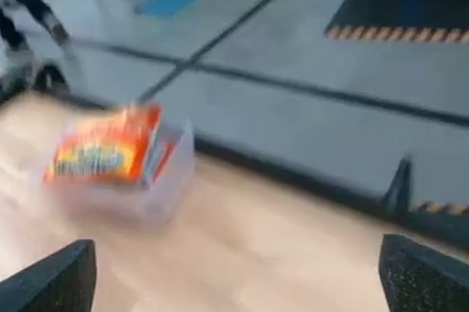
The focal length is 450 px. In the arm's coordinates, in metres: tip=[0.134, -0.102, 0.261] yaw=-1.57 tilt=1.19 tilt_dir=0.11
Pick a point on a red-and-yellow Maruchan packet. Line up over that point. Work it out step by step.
Red-and-yellow Maruchan packet: at (102, 151)
Going straight down, the gripper lands: below the image
Error right in the image ≈ -0.173 m
Error up in the image ≈ 0.325 m
Image right, in the arm's axes = (cos(yaw), sin(yaw)) = (cos(-1.57), sin(-1.57)) = (0.001, -1.000)
Image up, in the arm's axes = (-sin(yaw), cos(yaw)) = (1.000, 0.001)
Move = error right × image right + error up × image up = -0.173 × (0.001, -1.000) + 0.325 × (1.000, 0.001) = (0.325, 0.173) m
New position = tip + move = (0.134, -0.102) + (0.325, 0.173) = (0.459, 0.071) m
Length of the move = √(0.325² + 0.173²) = 0.368 m
Already lined up (within 0.02 m)? 0.368 ≥ 0.02, so no
